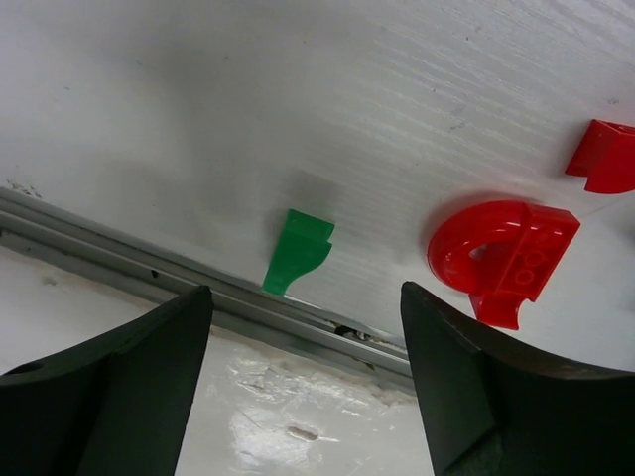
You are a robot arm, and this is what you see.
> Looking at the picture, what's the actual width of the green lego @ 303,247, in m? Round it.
I'd put it at 0.02 m.
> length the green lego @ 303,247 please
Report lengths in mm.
I'd guess 27 mm.
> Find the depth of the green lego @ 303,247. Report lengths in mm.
145 mm or so.
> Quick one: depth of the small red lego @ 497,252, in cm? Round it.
It's roughly 14 cm from the lens.
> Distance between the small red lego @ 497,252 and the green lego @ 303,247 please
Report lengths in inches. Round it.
I'd say 3 in.
